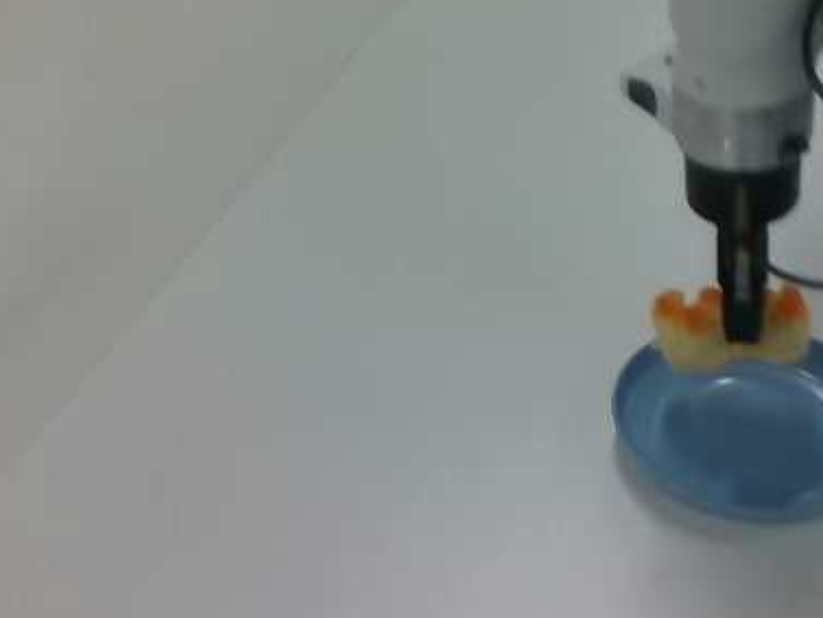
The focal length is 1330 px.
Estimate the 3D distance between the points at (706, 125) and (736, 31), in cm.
7.3
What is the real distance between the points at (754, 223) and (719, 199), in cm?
2.9
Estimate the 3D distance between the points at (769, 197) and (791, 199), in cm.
2.2
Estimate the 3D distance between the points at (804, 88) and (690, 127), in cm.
7.1
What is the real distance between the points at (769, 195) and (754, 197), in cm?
1.0
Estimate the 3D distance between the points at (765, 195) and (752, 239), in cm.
3.6
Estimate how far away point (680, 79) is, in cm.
81.0
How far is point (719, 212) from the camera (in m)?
0.858
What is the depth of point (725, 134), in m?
0.806
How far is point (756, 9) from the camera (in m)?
0.746
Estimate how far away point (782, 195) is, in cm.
84.8
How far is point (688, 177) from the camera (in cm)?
86.9
